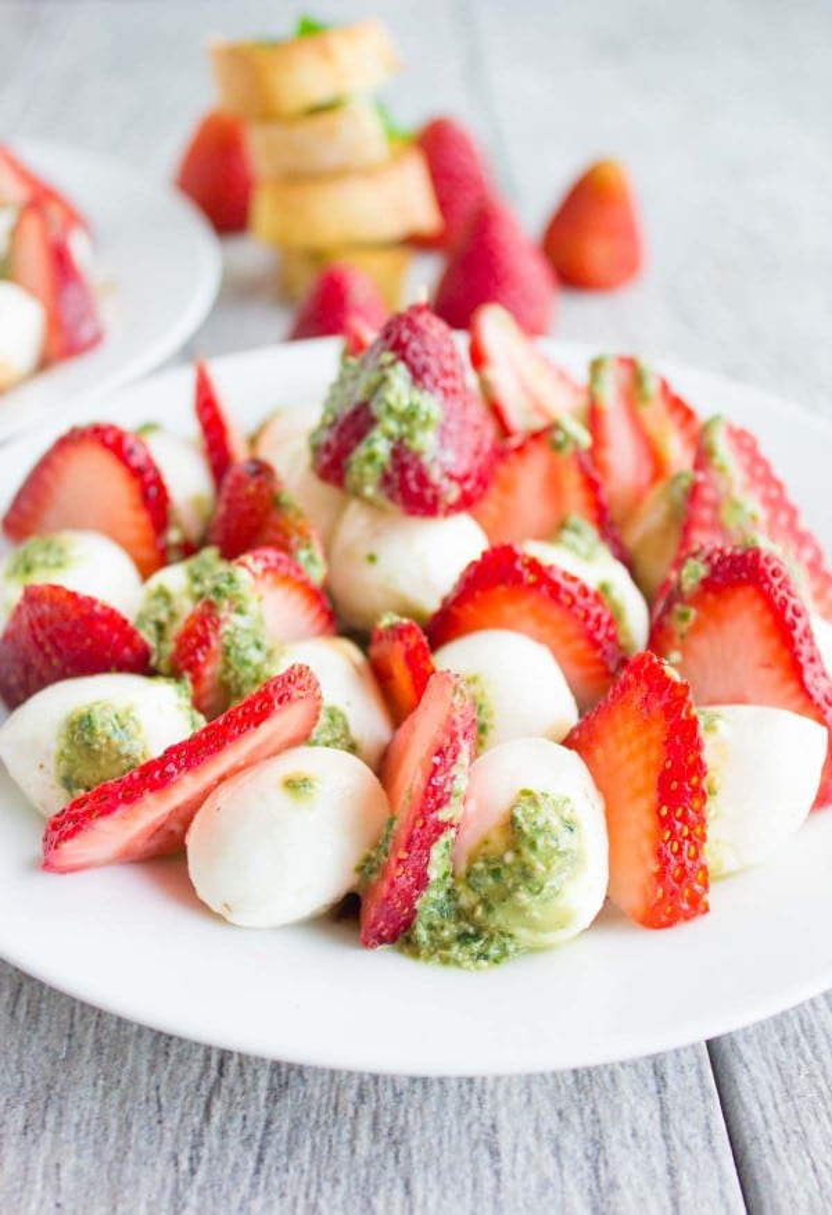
How far away does the mozzarella ball with pesto at column 531, row 843 sit from the point where this was shot? Tell me briefly. -> It's about 0.277 m away.
Work out which of the toasted baguette slice at column 348, row 205 and the strawberry at column 179, row 780 is closer to the camera. Tell me briefly. -> The strawberry sits closer.
Measure the whole strawberry at column 408, row 423 to the mozzarella ball with pesto at column 531, row 843, straight line. Tell me briefly. -> Straight line: 0.074 m.
Please compare pixel column 578, row 773 and pixel column 296, row 237 and say which is nearer to the camera. Tell me briefly. -> The closer one is pixel column 578, row 773.
How far off is the whole strawberry at column 408, row 423 from whoever took this picture? Tell me briefly. -> I'd say 0.325 m.
I'd like the distance from the camera to pixel column 750, row 906. Tell me briefly. -> Depth: 0.284 m.
Between the toasted baguette slice at column 348, row 205 and the strawberry at column 179, row 780, how far is it? Tell me briefly. -> Roughly 0.229 m in a straight line.
Compute the depth of pixel column 373, row 463 in camera coordinates. Tell me briefly. -> Its depth is about 0.326 m.
